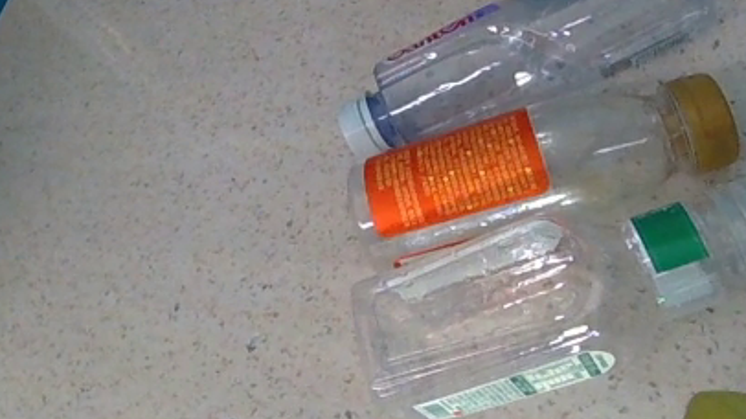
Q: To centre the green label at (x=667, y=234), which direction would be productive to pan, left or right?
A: right
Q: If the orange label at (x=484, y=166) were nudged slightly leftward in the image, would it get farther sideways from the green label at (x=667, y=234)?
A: yes
